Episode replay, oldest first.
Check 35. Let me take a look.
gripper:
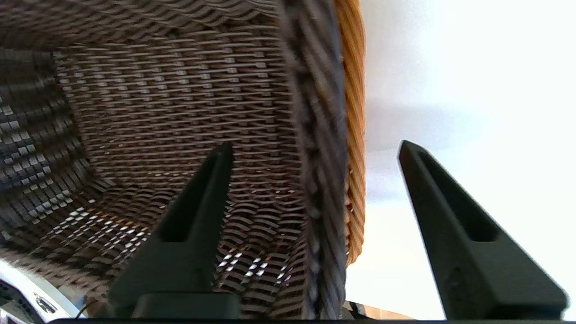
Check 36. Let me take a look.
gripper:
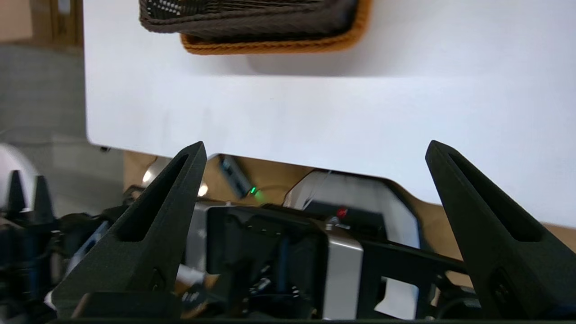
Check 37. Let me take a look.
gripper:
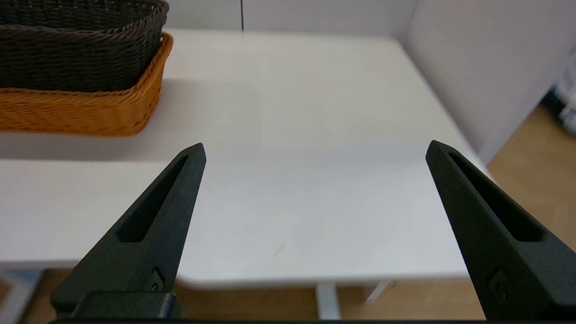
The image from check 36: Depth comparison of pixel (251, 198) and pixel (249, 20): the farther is pixel (251, 198).
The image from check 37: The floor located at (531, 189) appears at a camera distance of 50.0 in.
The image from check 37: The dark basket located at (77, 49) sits 13.2 in from the camera.
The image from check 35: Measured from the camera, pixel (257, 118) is 9.7 in away.
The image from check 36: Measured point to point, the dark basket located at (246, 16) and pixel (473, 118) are 12.3 in apart.
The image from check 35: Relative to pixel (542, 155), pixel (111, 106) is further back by 2.0 in.
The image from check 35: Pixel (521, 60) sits 8.0 in from the camera.
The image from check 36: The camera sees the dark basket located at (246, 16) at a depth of 14.1 in.
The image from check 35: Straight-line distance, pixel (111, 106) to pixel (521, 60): 13.4 in.
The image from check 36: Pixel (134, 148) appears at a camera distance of 26.8 in.
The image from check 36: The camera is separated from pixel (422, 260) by 14.9 in.
